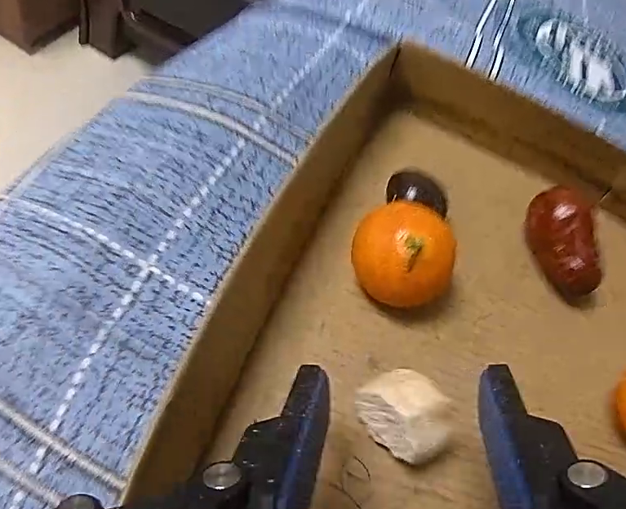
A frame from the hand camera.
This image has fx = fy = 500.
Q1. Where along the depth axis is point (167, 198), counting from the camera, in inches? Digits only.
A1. 7.0

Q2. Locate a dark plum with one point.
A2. (416, 190)

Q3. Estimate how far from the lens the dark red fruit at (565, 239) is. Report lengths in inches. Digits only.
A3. 7.3

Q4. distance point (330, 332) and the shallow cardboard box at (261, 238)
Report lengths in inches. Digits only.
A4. 1.7

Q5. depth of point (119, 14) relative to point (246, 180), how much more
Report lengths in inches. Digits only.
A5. 37.5

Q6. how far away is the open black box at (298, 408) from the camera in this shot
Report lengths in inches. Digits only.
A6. not found

